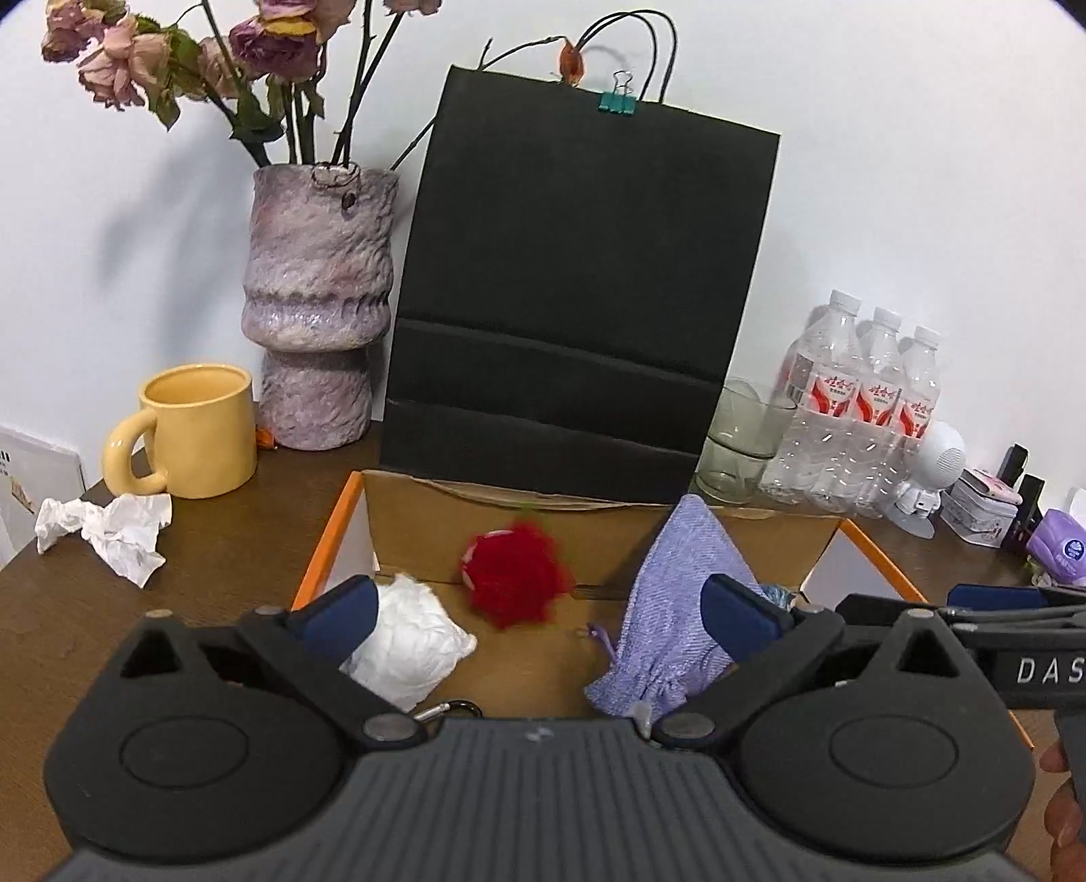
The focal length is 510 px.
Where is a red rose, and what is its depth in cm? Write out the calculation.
Position in the image: (515, 577)
Edge pixels: (498, 529), (533, 624)
Apparent size = √((533 − 498)² + (624 − 529)²) = 101 px
Actual size ≈ 5.5 cm
Depth = focal length × actual size ÷ apparent size = 510 × 5.5 ÷ 101 = 27.8 cm
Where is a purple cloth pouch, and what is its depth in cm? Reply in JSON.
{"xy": [679, 610], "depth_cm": 23.4}
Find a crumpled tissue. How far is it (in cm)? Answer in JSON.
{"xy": [108, 532], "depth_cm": 23.7}
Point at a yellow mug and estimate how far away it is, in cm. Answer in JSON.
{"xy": [186, 431], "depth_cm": 29.3}
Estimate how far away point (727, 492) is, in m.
0.474
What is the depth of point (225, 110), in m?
0.262
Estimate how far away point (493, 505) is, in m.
0.278
